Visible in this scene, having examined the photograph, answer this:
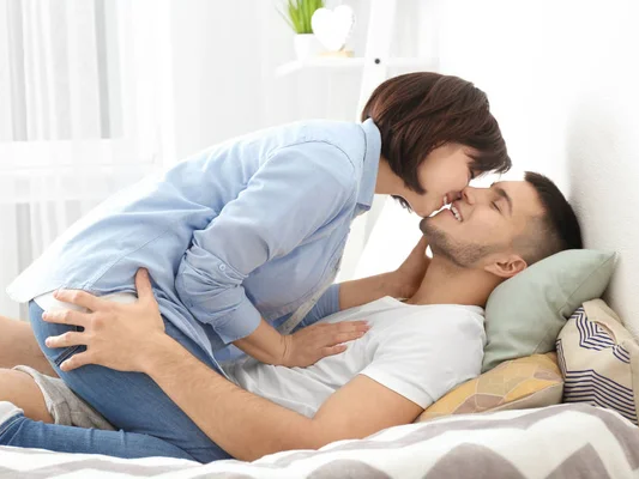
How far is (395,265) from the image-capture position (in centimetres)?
195

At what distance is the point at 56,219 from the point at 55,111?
0.39 metres

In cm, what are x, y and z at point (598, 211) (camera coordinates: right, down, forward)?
(47, -5, 136)

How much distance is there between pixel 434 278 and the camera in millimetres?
1594

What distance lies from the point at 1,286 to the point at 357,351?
1940mm

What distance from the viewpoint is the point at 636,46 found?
45.1 inches

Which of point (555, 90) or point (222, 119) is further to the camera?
point (222, 119)

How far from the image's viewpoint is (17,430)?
1146 millimetres

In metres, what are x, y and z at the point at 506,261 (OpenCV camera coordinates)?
(0.35, 0.04, 1.52)

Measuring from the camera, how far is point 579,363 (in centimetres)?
117

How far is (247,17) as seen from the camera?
9.89 feet

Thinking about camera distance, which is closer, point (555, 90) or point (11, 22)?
point (555, 90)

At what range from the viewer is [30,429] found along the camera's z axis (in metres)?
1.16

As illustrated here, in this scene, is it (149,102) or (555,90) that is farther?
(149,102)

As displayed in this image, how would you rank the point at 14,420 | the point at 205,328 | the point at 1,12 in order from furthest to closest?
the point at 1,12, the point at 205,328, the point at 14,420

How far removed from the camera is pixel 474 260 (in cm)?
152

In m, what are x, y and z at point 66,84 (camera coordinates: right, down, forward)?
(-0.93, -0.57, 2.92)

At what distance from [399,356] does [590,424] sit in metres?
0.39

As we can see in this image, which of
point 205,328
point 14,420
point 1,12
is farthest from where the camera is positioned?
point 1,12

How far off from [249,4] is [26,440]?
2.21 metres

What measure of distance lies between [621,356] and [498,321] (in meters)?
0.28

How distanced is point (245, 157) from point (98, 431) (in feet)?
1.69

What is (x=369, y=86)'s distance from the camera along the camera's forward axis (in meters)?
2.49
